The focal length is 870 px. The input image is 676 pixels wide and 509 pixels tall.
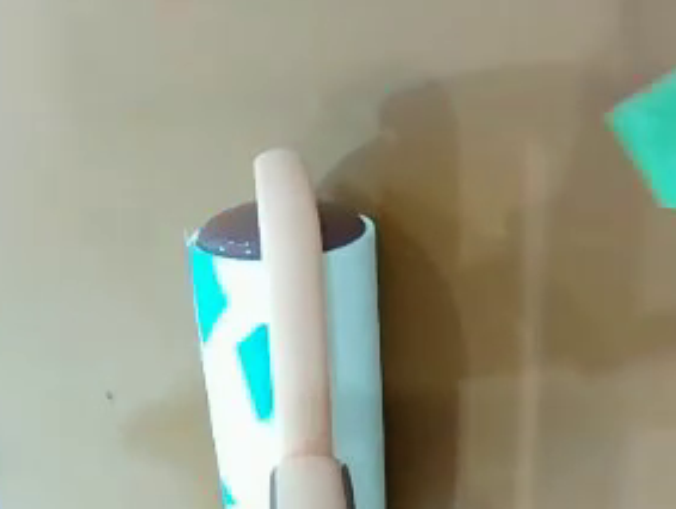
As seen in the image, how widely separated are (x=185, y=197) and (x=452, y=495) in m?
0.119

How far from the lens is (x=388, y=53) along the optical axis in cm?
19.4

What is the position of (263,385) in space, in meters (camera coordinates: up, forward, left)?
(-0.027, 0.178, 0.015)

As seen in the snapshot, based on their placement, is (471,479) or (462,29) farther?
(471,479)

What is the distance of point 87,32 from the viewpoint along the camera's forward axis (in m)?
0.273

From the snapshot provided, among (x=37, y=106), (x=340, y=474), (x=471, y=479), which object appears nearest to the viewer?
(x=340, y=474)

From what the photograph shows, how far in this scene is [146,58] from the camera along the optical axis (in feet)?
0.838

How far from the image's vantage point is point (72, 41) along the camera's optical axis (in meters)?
0.280

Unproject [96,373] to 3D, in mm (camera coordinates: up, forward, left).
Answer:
(-46, 334, 97)

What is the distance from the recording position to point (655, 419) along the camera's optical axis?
0.171 meters

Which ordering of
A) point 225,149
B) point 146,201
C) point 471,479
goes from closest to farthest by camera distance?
point 471,479 → point 225,149 → point 146,201

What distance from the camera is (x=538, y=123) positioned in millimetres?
173

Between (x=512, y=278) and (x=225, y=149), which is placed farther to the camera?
(x=225, y=149)

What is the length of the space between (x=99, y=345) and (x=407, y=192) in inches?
6.76

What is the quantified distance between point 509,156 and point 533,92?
0.015 metres

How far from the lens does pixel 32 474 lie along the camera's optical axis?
42.1 centimetres

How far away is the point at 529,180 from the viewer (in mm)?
178

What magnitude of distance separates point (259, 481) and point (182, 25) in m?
0.130

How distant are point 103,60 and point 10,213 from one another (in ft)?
0.361

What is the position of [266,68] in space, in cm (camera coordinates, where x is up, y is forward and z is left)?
(4.9, 22.2, 1.9)

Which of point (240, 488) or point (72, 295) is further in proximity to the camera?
point (72, 295)

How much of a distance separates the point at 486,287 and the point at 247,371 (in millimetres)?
57

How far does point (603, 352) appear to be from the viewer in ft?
0.578
